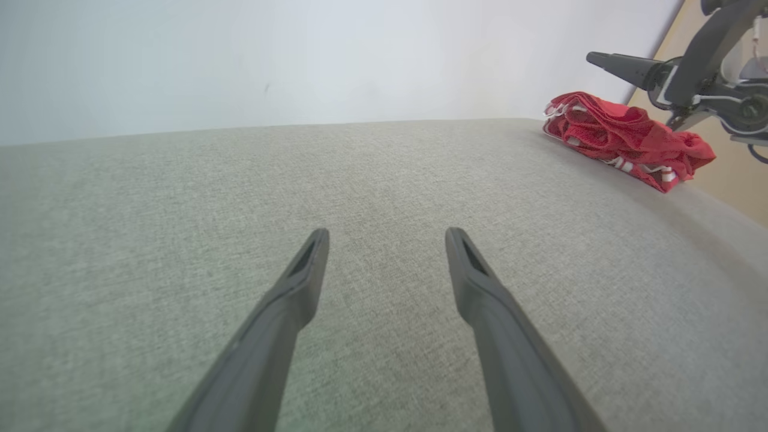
Measure the width of the red garment from the image. Tell me briefly.
Answer: Maybe 68 mm.
what is distance of the red garment to the camera
Tell me briefly.
Answer: 327 mm.
